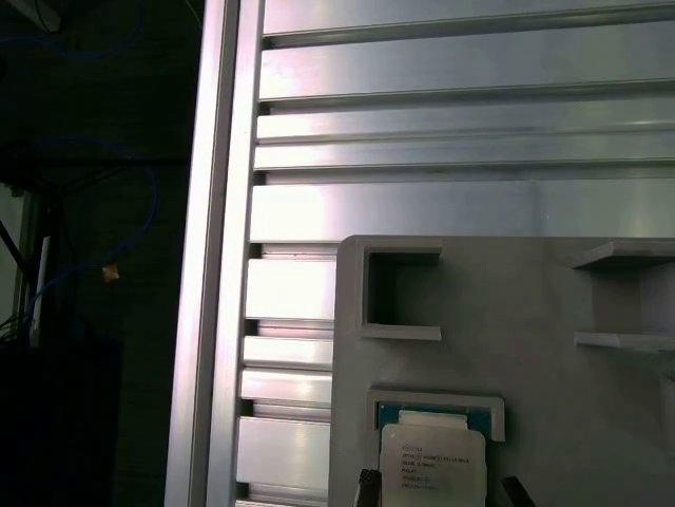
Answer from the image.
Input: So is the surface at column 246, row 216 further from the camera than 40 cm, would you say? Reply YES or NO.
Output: NO.
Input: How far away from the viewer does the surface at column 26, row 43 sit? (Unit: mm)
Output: About 1185 mm.
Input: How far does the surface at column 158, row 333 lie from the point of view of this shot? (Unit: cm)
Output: About 104.8 cm.
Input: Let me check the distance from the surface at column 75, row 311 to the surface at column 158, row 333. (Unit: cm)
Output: About 23.3 cm.
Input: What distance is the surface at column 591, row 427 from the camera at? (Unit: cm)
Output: About 18.2 cm.
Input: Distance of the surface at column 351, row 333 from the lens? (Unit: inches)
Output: About 7.6 in.
